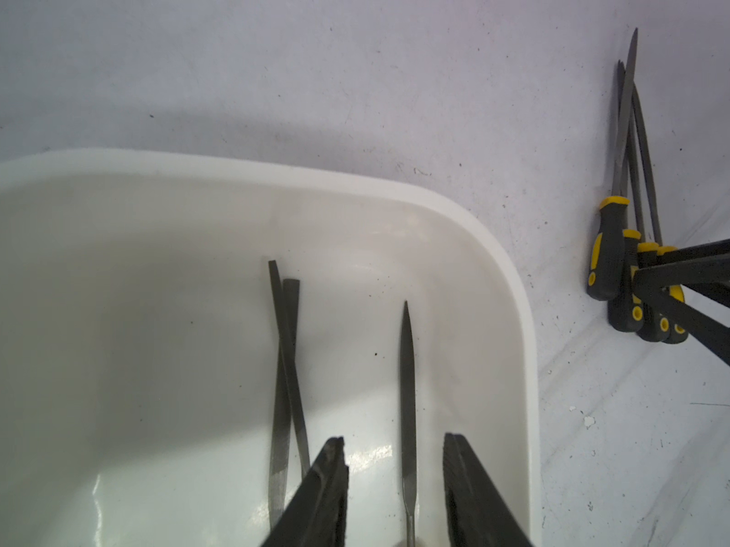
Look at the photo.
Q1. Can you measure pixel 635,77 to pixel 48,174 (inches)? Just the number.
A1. 12.5

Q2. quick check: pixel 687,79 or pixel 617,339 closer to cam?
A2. pixel 617,339

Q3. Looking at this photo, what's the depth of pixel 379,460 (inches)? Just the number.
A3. 5.9

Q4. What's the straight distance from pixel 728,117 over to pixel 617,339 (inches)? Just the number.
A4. 8.5

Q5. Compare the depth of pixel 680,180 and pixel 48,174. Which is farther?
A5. pixel 680,180

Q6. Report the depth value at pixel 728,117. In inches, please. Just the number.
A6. 9.2

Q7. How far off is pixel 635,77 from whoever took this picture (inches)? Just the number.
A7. 8.2

